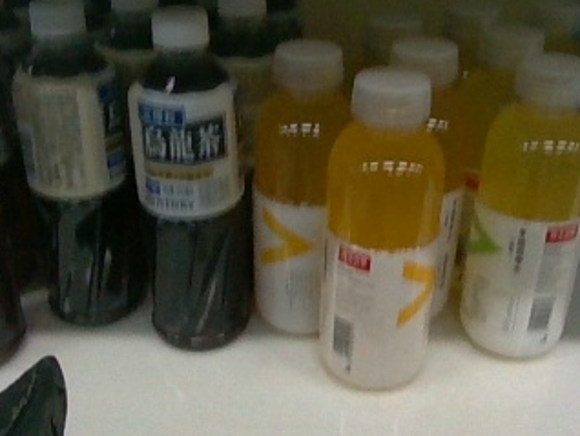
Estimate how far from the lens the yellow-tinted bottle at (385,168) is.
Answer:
approx. 379 millimetres
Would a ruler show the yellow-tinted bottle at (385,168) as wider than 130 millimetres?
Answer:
no
